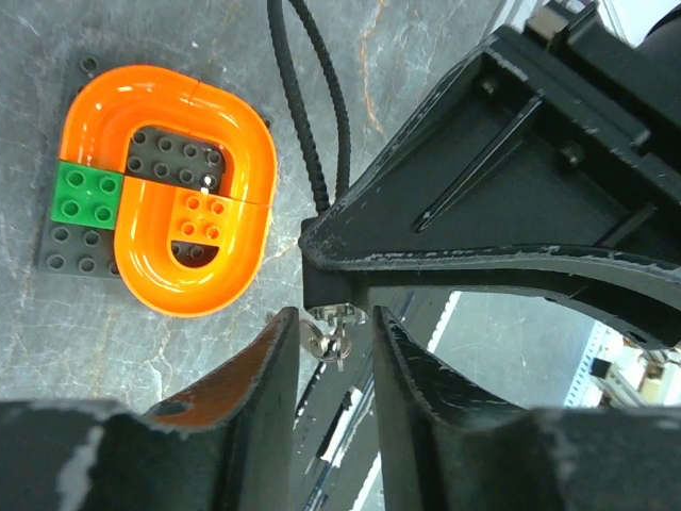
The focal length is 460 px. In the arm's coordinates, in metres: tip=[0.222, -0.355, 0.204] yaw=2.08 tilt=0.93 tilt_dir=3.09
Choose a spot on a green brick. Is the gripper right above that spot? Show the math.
Green brick: pixel (86, 186)
Spot straight below the gripper: (334, 314)
Offset right in the picture ≈ -0.048 m
Offset up in the picture ≈ 0.043 m
Picture right, in the arm's axes = (cos(yaw), sin(yaw)) = (cos(2.08), sin(2.08)) = (-0.487, 0.873)
Picture up, in the arm's axes = (-sin(yaw), cos(yaw)) = (-0.873, -0.487)
Move = offset right × picture right + offset up × picture up = -0.048 × (-0.487, 0.873) + 0.043 × (-0.873, -0.487) = (-0.014, -0.063) m
New position = tip + move = (0.222, -0.355) + (-0.014, -0.063) = (0.208, -0.418) m
Length of the move = √((-0.014)² + (-0.063)²) = 0.065 m
Lined up (within 0.02 m)? 0.065 ≥ 0.02, so no
